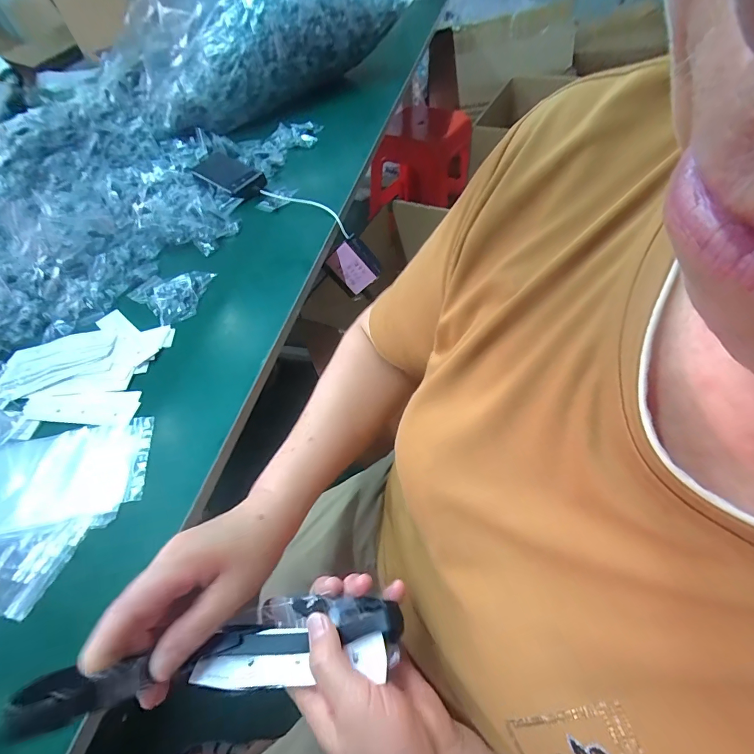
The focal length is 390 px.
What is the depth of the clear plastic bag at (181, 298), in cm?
54.4
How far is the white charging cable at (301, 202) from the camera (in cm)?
66.0
